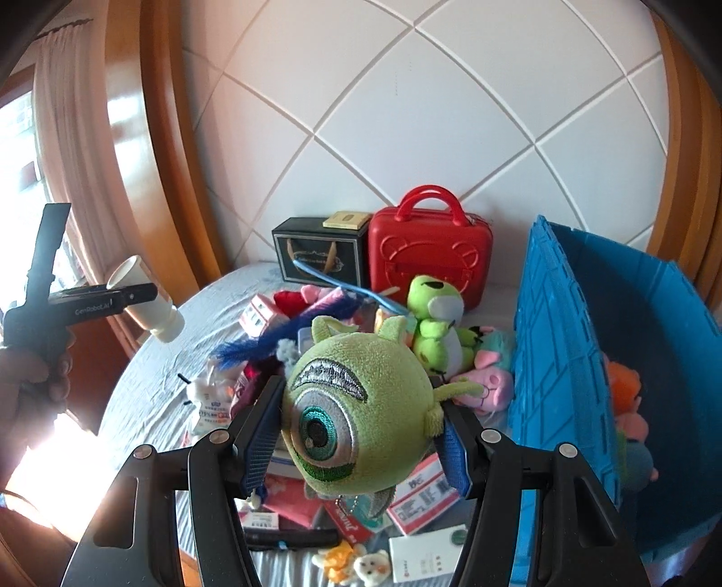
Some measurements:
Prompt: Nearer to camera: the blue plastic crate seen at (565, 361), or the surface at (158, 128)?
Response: blue plastic crate seen at (565, 361)

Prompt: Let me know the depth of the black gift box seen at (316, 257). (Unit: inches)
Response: 30.0

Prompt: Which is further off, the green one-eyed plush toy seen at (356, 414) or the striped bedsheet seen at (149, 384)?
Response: striped bedsheet

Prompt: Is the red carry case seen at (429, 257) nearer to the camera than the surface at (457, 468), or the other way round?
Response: surface at (457, 468)

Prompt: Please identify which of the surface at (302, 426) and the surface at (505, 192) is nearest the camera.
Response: surface at (302, 426)

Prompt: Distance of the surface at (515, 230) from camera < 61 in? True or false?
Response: true

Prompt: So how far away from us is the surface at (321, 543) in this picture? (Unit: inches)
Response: 11.5

